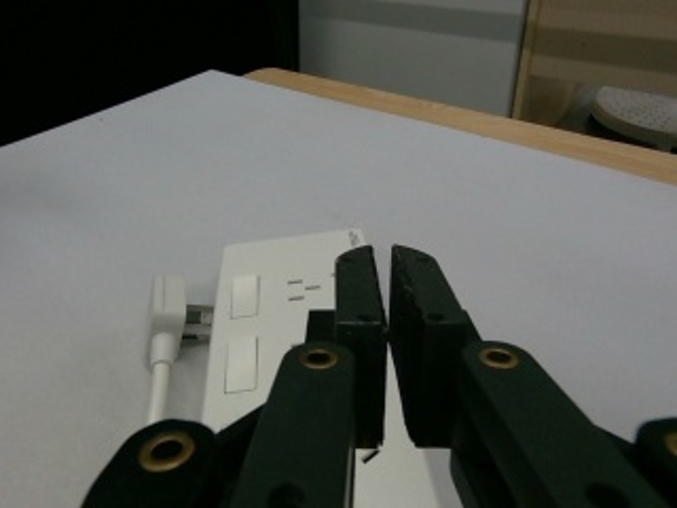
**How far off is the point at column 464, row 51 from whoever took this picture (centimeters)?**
around 138.9 centimeters

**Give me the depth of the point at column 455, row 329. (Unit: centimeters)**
around 7.2 centimeters

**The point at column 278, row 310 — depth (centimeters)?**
around 22.9 centimeters

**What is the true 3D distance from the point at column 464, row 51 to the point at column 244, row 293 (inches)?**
around 54.4 inches

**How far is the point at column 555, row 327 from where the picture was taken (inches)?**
around 9.4 inches

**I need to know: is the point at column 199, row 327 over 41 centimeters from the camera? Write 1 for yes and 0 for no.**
0

